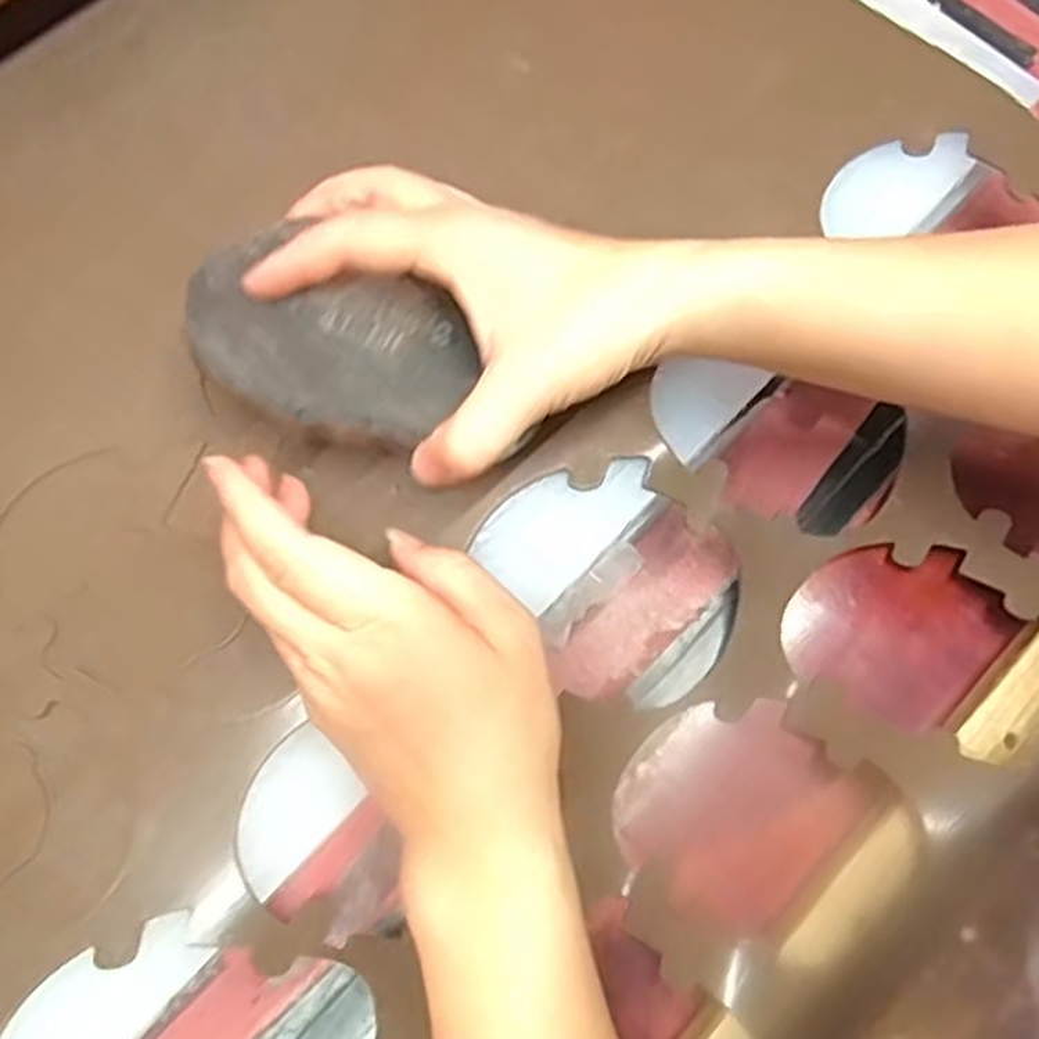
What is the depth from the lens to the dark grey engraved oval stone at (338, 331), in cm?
32.7
